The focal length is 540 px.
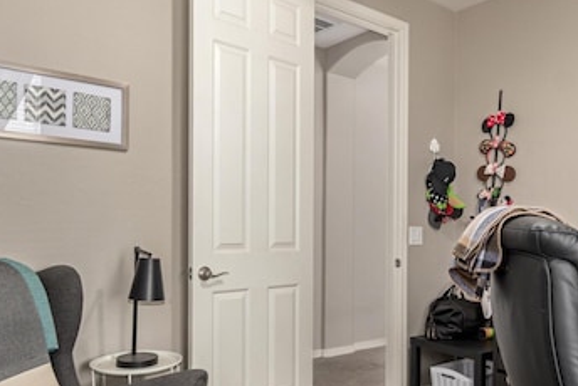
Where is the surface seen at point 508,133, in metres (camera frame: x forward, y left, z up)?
(3.50, -1.45, 0.39)

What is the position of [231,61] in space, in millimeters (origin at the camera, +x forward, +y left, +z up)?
(2678, 269, 623)

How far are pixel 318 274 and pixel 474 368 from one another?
197 centimetres

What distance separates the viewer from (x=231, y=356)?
101 inches

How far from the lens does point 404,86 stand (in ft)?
11.6

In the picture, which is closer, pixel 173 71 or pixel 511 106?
pixel 173 71

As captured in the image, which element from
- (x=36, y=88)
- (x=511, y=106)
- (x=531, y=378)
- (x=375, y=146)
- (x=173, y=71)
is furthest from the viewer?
(x=375, y=146)

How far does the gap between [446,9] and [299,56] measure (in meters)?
1.48

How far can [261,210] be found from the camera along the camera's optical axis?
9.00 ft

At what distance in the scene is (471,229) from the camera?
4.36 ft

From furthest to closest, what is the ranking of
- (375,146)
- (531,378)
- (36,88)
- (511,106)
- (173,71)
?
(375,146)
(511,106)
(173,71)
(36,88)
(531,378)

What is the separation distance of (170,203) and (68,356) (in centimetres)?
88

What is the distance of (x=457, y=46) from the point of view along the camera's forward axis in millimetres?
3891

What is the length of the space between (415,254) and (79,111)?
86.9 inches

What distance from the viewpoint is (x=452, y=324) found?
10.5 ft

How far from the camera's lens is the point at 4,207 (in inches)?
84.5

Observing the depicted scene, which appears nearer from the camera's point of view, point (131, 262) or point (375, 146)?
point (131, 262)

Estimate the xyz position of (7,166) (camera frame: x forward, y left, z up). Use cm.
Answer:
(217, 107, 9)

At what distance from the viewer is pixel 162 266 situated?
2.55 metres

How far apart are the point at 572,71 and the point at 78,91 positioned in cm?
271

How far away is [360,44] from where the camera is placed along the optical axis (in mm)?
4604

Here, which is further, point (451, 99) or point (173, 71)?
point (451, 99)

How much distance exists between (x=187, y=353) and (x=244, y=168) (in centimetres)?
94
